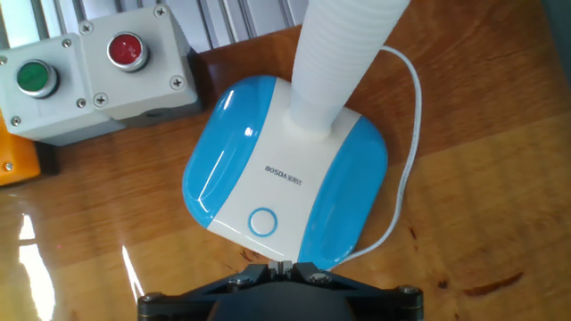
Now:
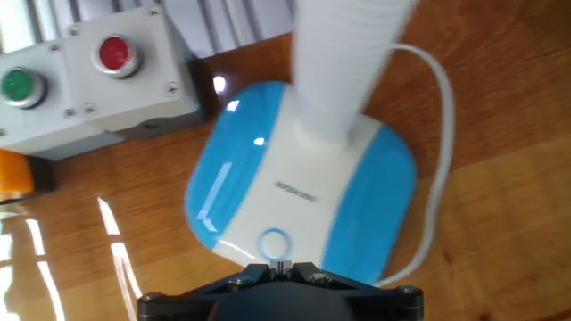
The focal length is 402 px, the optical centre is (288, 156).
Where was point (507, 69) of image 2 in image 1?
[470, 69]
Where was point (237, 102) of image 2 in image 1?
[232, 94]
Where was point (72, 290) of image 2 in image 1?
[75, 265]
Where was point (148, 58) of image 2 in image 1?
[155, 53]
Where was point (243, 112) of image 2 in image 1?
[237, 104]
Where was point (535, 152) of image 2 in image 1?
[493, 142]
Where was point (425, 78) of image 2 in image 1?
[399, 74]
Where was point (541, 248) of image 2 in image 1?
[495, 225]
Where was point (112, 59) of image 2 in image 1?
[124, 54]
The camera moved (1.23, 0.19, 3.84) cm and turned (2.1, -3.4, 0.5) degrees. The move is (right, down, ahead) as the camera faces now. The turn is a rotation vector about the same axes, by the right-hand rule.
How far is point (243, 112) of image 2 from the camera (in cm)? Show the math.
Match in image 1: (237, 104)
Lens distortion: small
Corrected for the turn = (237, 104) rotated by (-2.1, 3.4, -0.5) degrees = (261, 120)
Shift in x = 261 − 243 = 18 px
Pixels from centre = 261 − 288 = -27 px
Depth = (focal length × move right − pixels from centre × move ahead) ÷ shift = (402 × 1.23 − (-27) × 3.84) ÷ 18 = (494.46 − (-103.68)) ÷ 18 = 598.14 ÷ 18 = 33.2 cm
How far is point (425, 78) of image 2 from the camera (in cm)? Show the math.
Match in image 1: (399, 74)
Lens distortion: small
Corrected for the turn = (399, 74) rotated by (-2.1, 3.4, -0.5) degrees = (424, 87)
Shift in y = 87 − 78 = 9 px, too small to triangulate
Estimated depth ≈ 36.2 cm
